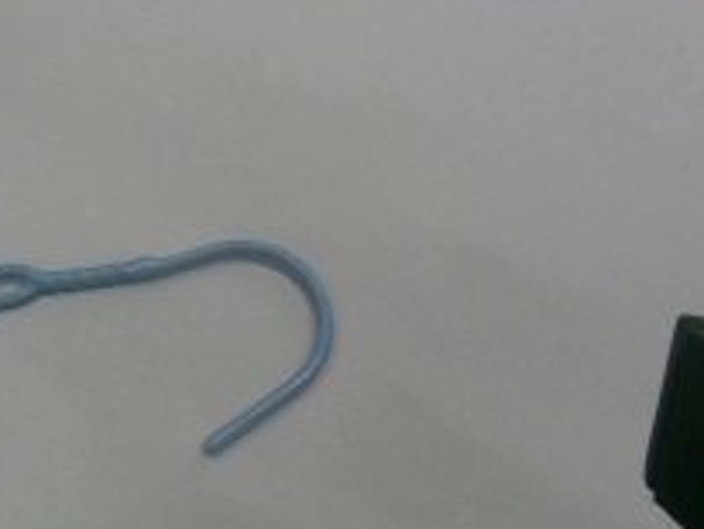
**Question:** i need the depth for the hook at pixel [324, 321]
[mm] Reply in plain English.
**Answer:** Seen from the camera, the hook at pixel [324, 321] lies at a depth of 205 millimetres.

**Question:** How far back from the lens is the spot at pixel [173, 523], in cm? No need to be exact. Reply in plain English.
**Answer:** The spot at pixel [173, 523] lies at roughly 18 centimetres from the camera.

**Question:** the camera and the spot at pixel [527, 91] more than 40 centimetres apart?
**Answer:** No.

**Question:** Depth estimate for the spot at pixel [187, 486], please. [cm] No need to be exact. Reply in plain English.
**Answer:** The estimated depth of the spot at pixel [187, 486] from the camera is 18 centimetres.

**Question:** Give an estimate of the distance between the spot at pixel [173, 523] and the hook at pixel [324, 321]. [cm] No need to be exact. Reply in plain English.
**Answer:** The real-world distance between the spot at pixel [173, 523] and the hook at pixel [324, 321] is approximately 7 centimetres.

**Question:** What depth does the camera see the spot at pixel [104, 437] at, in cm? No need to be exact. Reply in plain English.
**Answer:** The spot at pixel [104, 437] appears at a camera distance of 18 centimetres.

